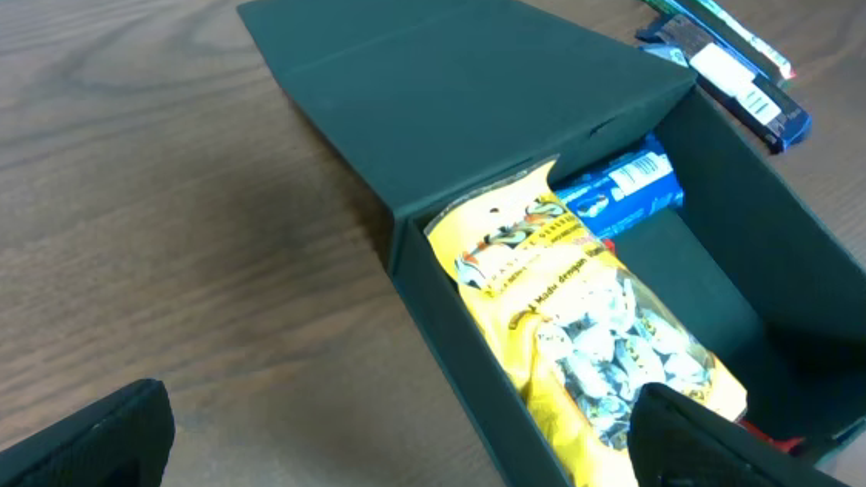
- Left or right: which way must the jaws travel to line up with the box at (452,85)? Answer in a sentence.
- For the box, it's right.
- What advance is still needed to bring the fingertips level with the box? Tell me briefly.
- 10.0 inches ahead.
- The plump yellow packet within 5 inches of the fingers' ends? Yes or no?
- no
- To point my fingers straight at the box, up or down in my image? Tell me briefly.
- Needs to go up.
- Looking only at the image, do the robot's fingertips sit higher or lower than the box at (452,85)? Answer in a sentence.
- The robot's fingertips are lower in the image.
